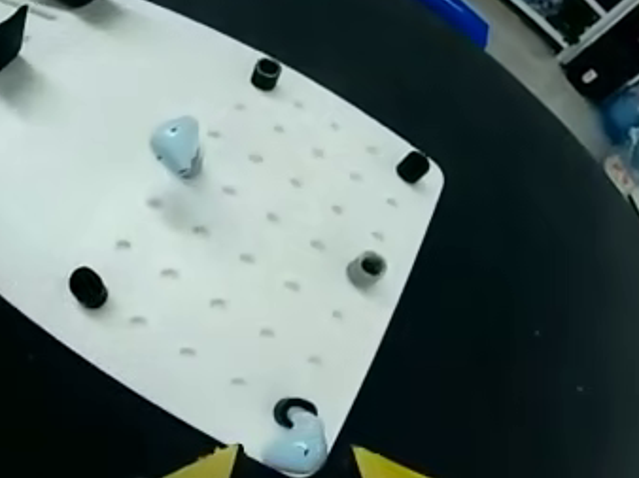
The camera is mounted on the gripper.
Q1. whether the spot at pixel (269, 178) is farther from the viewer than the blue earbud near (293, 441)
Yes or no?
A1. Yes

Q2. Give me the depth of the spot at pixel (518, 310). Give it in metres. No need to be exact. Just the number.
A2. 0.19

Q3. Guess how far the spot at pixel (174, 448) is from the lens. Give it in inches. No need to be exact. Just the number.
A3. 5

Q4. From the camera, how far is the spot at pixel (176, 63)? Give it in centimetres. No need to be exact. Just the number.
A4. 17

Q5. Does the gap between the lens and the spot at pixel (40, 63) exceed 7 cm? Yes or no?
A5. Yes

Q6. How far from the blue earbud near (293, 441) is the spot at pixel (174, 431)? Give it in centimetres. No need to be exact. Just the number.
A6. 5

